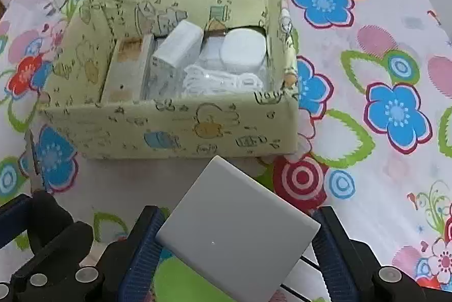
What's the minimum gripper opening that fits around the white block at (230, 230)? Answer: 4.4cm, roughly.
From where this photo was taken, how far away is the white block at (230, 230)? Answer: 10.1cm, roughly.
